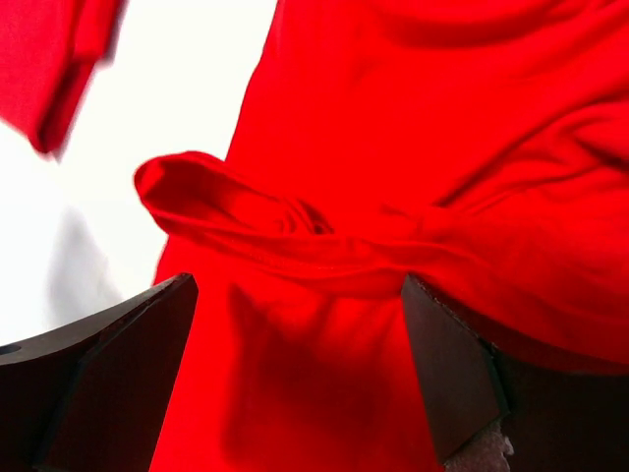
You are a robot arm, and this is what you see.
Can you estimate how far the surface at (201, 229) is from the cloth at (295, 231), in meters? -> 0.041 m.
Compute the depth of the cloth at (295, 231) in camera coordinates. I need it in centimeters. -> 16.0 cm.
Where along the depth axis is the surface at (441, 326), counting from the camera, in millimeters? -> 107 mm.
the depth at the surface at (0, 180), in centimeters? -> 37.3 cm.
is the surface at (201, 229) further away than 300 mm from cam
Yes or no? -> No.
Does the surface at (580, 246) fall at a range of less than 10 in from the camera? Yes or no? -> Yes.
